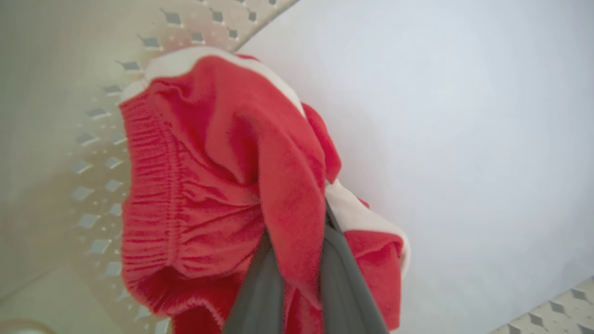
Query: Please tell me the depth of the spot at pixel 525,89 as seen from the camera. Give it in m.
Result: It's 0.117 meters away.
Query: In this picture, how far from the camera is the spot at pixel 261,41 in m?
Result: Estimated at 0.119 meters.
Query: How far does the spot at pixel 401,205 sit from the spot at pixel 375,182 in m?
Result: Looks like 0.020 meters.
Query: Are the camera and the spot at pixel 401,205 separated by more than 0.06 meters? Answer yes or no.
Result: Yes
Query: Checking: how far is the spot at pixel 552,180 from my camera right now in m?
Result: Somewhere near 0.119 meters.
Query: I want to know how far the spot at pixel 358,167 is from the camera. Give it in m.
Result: I'd estimate 0.131 meters.
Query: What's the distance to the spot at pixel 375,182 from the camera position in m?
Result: Roughly 0.132 meters from the viewpoint.
